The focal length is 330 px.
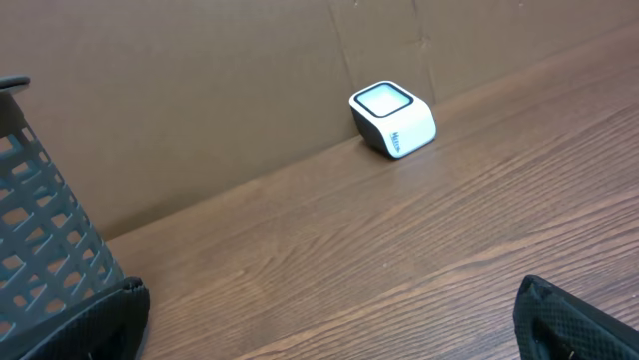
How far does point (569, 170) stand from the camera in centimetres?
35.3

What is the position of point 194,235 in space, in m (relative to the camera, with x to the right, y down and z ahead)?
(-0.206, 0.088, 0.524)

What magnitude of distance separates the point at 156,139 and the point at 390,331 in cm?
52.2

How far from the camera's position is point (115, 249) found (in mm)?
583

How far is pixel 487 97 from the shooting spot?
57.6 centimetres

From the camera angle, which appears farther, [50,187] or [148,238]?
[148,238]

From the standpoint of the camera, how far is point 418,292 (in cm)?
29.0

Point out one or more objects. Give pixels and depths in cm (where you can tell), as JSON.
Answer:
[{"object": "scanner", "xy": [391, 119], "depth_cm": 48.7}, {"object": "grey mesh basket", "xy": [45, 251]}]

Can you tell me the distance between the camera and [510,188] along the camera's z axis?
0.36 meters

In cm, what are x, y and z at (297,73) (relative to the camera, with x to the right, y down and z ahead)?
(-4.4, -19.1, 57.7)

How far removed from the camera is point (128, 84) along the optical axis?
1.787 ft

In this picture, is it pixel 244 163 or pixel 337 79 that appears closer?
pixel 337 79

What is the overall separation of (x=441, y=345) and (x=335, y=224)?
20.0 centimetres

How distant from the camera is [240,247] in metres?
0.45

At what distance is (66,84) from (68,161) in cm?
13.9

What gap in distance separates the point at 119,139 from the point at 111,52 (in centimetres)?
14.8

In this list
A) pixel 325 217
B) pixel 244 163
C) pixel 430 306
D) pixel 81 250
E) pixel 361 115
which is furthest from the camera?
pixel 244 163

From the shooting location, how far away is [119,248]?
58.2 cm
